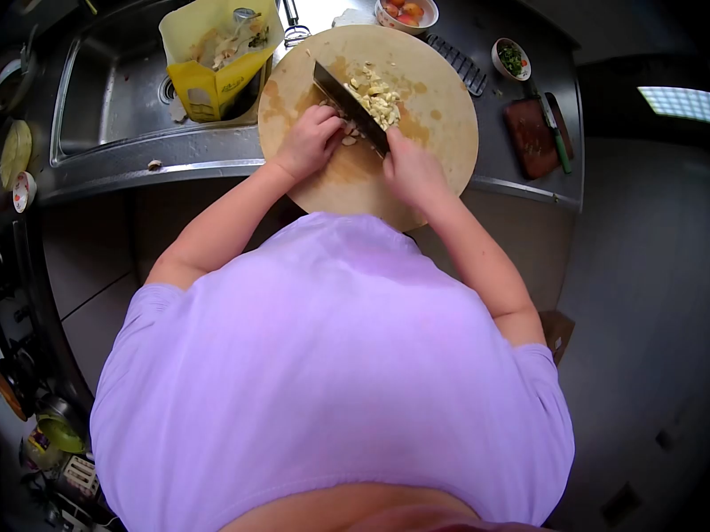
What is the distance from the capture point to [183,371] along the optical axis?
0.14 metres

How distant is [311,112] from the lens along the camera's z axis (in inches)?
13.55

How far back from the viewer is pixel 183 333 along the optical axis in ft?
0.52

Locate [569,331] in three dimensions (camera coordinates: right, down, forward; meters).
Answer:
(1.605, 0.479, 1.524)

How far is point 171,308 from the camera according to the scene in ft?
0.59

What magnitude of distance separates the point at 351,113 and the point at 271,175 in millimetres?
173

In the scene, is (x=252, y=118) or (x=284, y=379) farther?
(x=252, y=118)

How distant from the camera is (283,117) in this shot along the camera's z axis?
383 millimetres

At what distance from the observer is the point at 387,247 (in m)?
0.38

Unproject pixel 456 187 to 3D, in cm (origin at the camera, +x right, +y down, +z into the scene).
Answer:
(18.9, -14.5, 46.9)

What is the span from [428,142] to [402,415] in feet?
1.42

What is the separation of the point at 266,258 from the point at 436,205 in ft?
0.69

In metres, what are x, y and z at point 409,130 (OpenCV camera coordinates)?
(0.096, -0.232, 0.422)

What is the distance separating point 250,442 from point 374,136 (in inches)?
17.30

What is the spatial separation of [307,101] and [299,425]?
0.44 meters

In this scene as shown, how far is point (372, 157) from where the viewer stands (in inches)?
16.69

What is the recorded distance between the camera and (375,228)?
0.39m

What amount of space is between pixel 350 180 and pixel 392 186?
0.10 metres

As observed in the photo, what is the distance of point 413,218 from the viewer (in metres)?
0.47
